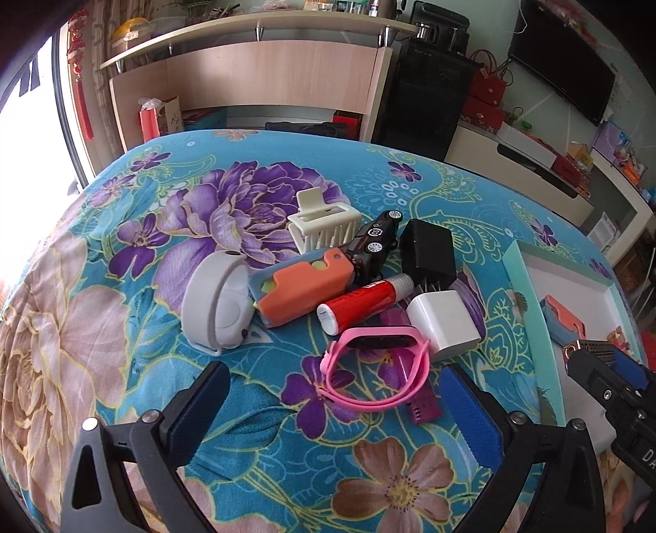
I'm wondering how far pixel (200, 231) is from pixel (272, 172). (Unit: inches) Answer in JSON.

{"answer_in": 4.5}

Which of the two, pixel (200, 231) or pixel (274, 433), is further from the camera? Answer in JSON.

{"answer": "pixel (200, 231)"}

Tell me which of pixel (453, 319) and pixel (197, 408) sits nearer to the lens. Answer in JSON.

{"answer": "pixel (197, 408)"}

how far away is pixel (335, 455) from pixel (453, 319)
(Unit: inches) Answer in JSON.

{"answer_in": 4.4}

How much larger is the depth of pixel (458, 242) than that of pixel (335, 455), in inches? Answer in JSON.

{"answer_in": 4.7}

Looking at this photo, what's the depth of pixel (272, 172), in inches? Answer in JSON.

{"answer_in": 10.2}

